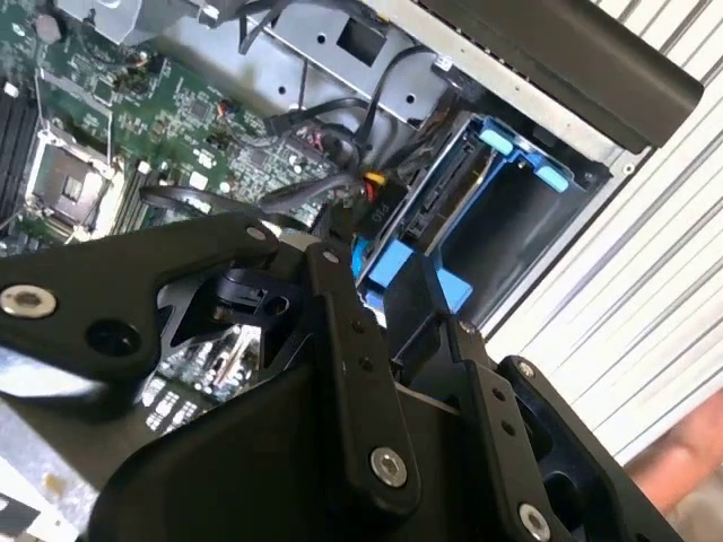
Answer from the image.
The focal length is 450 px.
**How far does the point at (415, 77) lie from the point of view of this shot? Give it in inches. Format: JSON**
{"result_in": 10}

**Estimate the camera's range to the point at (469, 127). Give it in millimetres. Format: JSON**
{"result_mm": 213}

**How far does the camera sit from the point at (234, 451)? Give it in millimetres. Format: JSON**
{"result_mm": 63}

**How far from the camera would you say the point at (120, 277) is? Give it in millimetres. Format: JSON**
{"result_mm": 74}

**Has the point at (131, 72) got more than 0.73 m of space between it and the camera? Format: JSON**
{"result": false}

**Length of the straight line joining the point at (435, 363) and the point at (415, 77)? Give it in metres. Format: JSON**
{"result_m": 0.20}

